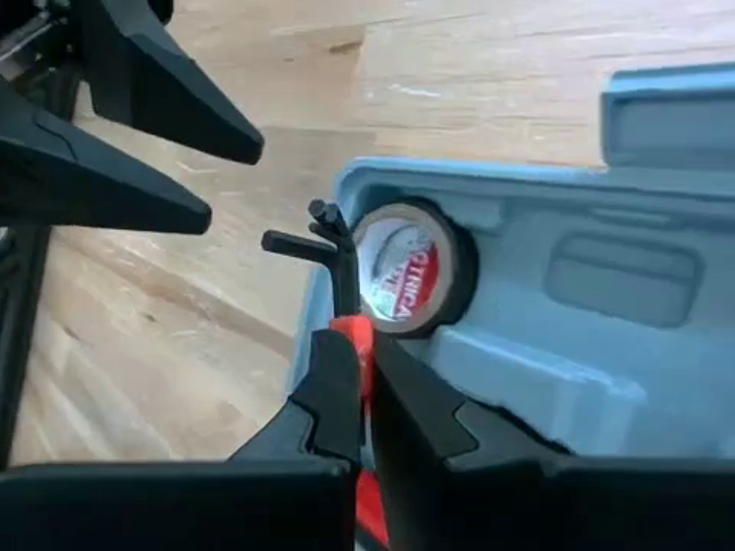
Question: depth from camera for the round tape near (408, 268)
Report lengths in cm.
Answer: 15.6 centimeters

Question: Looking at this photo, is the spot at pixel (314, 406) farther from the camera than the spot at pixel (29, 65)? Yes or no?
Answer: No

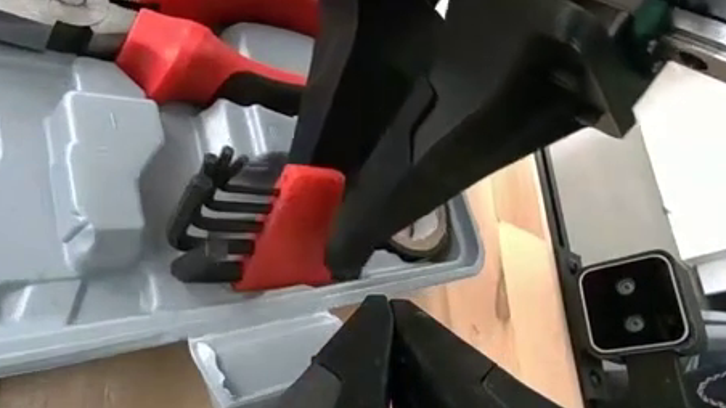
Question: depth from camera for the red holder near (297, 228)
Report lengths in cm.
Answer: 13.5 centimeters

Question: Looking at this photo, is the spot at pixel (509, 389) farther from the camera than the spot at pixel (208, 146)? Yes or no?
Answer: No

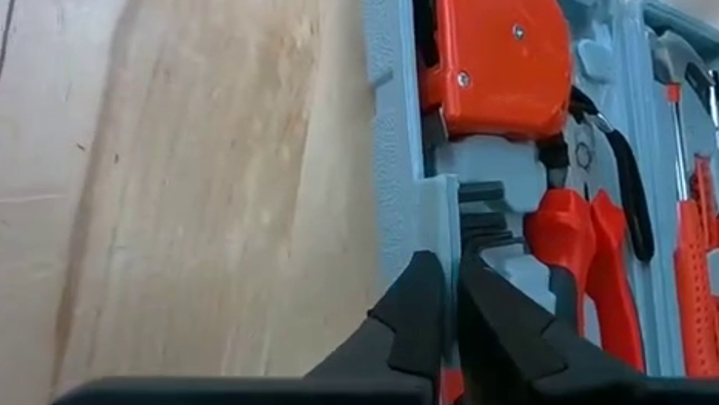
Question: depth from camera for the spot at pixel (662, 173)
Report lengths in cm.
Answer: 21.0 centimeters

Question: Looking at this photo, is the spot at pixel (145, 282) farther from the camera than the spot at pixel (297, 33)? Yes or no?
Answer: No

